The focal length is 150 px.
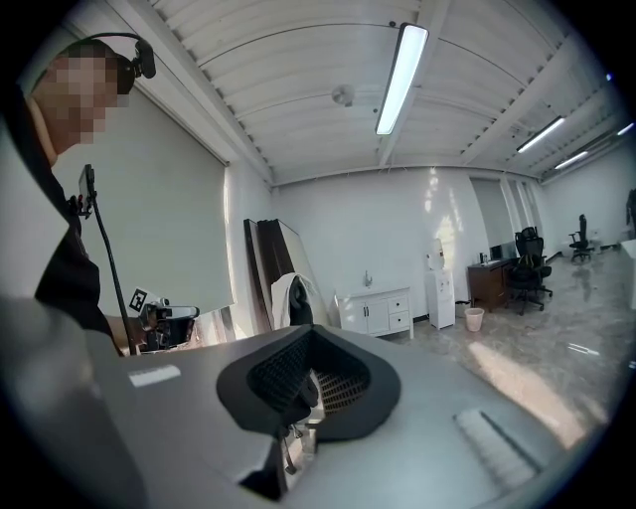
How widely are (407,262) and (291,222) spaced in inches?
83.05

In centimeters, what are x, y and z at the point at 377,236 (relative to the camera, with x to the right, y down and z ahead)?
(104.6, -23.3, 238.7)

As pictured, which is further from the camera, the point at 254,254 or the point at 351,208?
the point at 351,208

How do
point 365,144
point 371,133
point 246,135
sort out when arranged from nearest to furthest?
point 246,135
point 371,133
point 365,144

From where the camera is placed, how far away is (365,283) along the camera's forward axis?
231.8 centimetres

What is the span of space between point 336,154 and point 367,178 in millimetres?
711

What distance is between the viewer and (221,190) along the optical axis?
1509mm

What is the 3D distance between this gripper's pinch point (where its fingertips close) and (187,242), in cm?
134.1

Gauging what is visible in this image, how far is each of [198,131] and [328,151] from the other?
1.815 m

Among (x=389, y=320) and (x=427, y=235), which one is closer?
(x=389, y=320)

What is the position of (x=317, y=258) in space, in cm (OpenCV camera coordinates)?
(5.4, 14.7, 247.6)

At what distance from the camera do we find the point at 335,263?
243.2cm

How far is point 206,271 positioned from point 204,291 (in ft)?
0.576

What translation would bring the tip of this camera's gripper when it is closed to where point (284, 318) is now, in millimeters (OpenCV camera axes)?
(-170, 358, 740)

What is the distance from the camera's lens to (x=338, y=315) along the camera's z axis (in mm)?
2340

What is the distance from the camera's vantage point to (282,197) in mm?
2669

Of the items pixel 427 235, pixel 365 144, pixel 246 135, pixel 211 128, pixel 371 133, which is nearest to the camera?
pixel 211 128

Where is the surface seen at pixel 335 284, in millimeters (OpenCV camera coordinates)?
(344, 566, 2398)

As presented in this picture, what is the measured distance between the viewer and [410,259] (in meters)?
2.272

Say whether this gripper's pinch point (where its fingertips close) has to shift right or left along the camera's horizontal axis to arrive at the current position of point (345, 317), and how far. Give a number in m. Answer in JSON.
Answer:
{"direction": "right", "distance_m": 0.417}

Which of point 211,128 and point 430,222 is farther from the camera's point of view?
point 430,222

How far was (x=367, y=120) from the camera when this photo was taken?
1553mm

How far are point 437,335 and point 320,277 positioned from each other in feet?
6.395

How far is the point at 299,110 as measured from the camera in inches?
53.82

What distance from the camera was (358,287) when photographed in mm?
2345

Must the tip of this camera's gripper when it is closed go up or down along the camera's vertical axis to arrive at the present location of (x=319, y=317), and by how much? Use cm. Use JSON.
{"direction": "down", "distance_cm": 81.1}

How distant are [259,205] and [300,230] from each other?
800 millimetres
